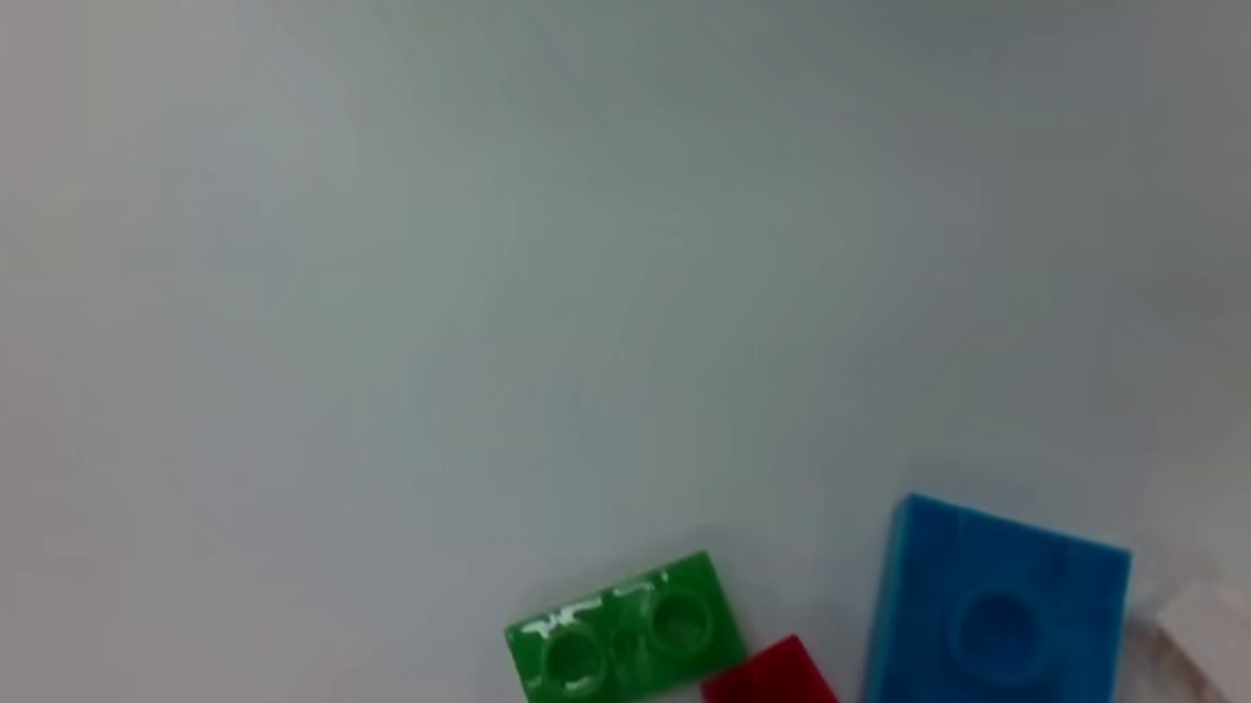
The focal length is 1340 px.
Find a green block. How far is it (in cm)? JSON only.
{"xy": [622, 639], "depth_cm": 18.8}
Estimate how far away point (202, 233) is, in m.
0.216
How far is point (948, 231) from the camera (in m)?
0.216
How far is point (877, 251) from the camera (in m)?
0.215
